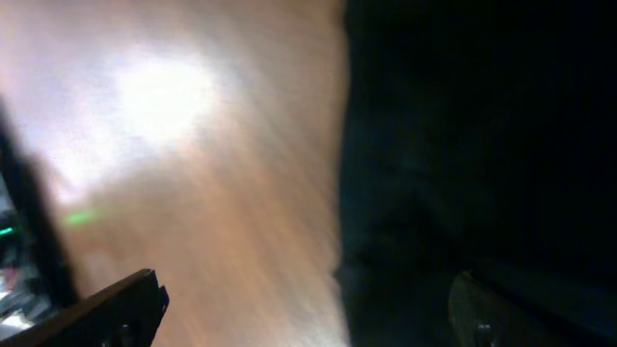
The camera's distance to the black fabric seen at (472, 145) comes out to 7 inches.
Depth comparison of pixel (29, 136) and pixel (206, 149): the farther is pixel (29, 136).
The real-world distance between the black fabric seen at (472, 145) and pixel (206, 149) is approximately 8 inches.
Pixel (203, 247) lies at roughly 11 inches from the camera.
Between pixel (269, 92) and pixel (543, 275), the one lying at greater depth is pixel (269, 92).
